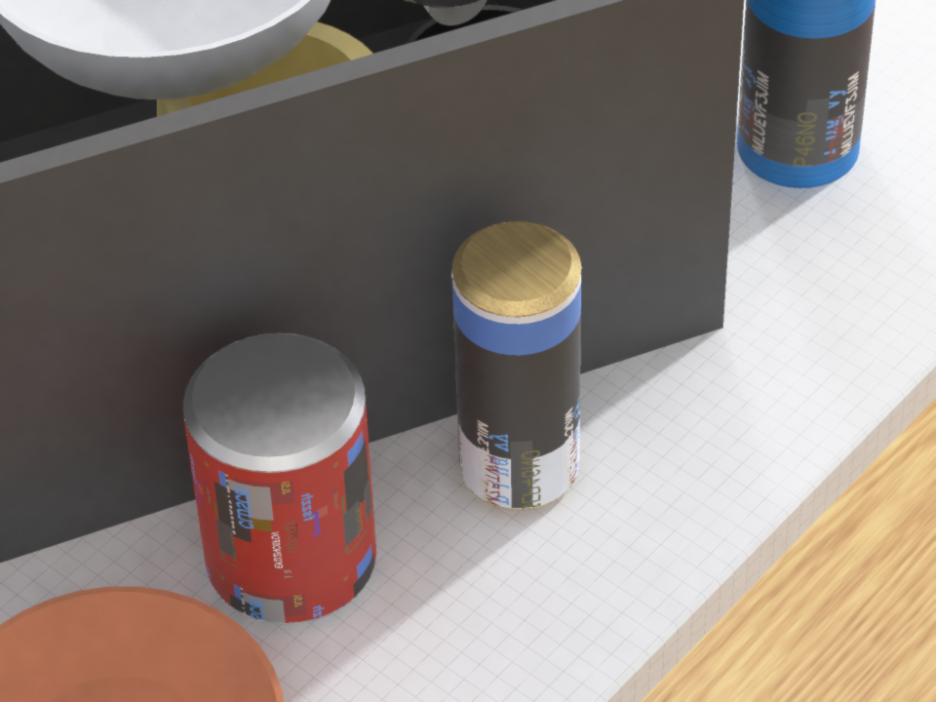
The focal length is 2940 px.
Question: Which is nearer to the camera, would you say: pixel (138, 113) or the can located at (282, 477)?
Answer: the can located at (282, 477)

Question: Work out how far the can located at (282, 477) is from pixel (103, 431).
Answer: 0.11 meters

Question: Which object, pixel (66, 145) or pixel (777, 158), has more distance to the camera?
Answer: pixel (777, 158)

Question: What's the depth of pixel (103, 431) in this frame?
Answer: 1.24 meters

